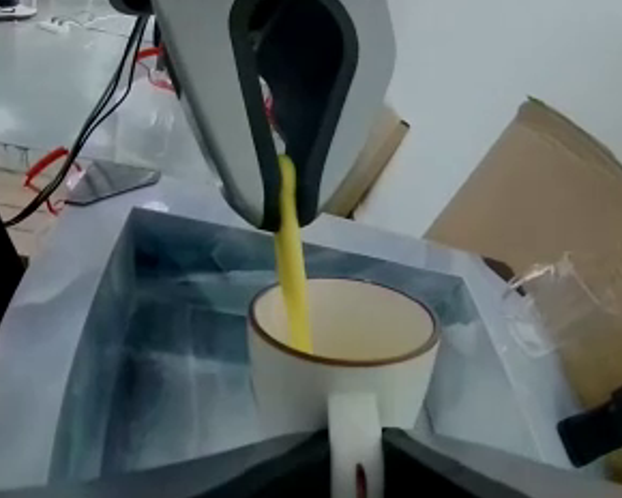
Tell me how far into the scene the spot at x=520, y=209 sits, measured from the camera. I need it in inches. I'd say 16.4 inches.
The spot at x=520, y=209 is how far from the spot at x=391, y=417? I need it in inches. It's about 17.1 inches.
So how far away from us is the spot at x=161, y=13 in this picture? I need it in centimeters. Roughly 9.1 centimeters from the viewpoint.
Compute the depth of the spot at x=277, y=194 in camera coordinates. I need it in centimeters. Around 11.6 centimeters.
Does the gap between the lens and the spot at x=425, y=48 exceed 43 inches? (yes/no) no
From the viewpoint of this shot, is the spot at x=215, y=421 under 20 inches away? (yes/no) yes
